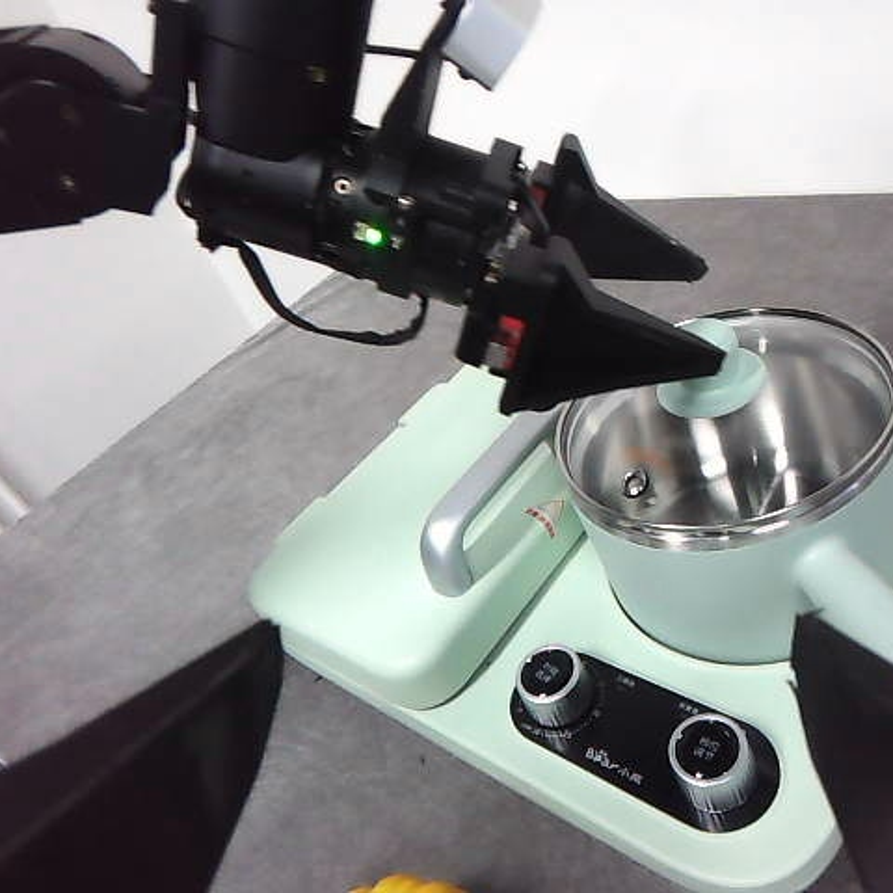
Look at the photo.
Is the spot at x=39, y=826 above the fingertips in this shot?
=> No.
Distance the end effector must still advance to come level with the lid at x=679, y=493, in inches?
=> About 9.1 inches.
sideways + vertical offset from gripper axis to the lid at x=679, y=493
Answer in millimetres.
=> The gripper should go 63 millimetres to the right and 82 millimetres down.
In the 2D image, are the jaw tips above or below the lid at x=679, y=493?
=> The jaw tips appear below the lid at x=679, y=493 in the 2D image.
